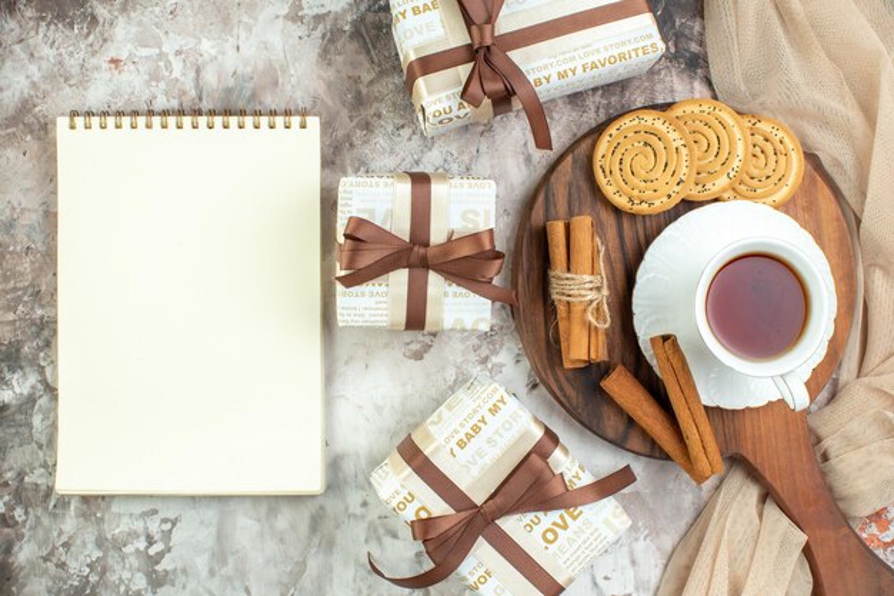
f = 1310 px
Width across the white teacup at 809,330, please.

2.9 inches.

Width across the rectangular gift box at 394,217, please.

3.7 inches.

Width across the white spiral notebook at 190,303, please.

6.6 inches.

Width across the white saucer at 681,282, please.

4.8 inches.

